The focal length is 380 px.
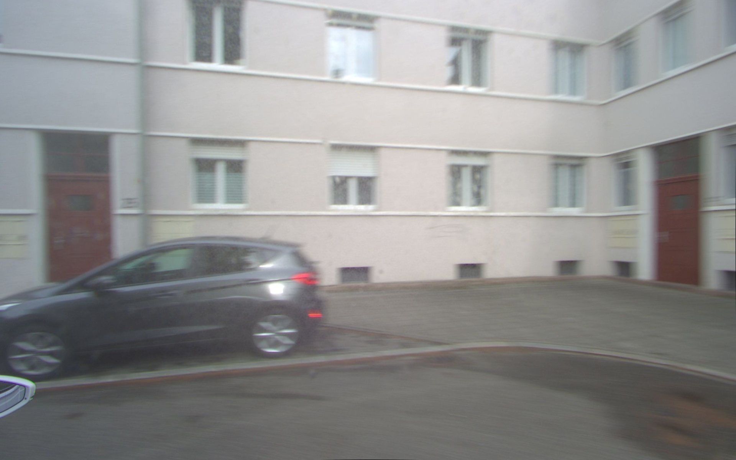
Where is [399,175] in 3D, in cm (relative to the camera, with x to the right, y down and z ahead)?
(76, -145, 924)

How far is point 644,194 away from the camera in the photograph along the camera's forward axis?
372 inches

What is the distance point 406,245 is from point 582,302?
3.92m

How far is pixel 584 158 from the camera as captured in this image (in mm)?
10565

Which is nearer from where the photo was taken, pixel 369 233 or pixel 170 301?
pixel 170 301

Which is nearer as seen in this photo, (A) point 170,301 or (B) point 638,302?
(A) point 170,301

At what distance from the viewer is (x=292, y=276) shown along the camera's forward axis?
4.71 m

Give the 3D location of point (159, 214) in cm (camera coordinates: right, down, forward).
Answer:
(-444, -45, 798)

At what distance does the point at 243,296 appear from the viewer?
4506 mm

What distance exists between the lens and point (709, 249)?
8022mm

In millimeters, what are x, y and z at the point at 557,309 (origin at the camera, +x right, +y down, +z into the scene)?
(3476, 1290, 6926)

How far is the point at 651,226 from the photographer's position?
936 centimetres

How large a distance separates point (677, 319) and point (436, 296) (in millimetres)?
4170

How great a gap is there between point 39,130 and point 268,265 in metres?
6.45

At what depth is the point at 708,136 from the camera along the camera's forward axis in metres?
7.98

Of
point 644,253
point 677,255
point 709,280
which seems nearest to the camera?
point 709,280

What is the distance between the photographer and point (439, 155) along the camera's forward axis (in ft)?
31.0

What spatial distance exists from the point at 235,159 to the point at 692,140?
10.3 metres

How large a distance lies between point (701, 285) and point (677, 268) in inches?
24.4

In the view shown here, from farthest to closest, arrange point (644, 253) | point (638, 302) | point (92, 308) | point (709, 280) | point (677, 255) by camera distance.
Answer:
point (644, 253)
point (677, 255)
point (709, 280)
point (638, 302)
point (92, 308)

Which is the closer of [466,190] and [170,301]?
[170,301]

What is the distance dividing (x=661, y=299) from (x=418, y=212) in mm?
5343

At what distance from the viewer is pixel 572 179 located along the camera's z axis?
1068 cm
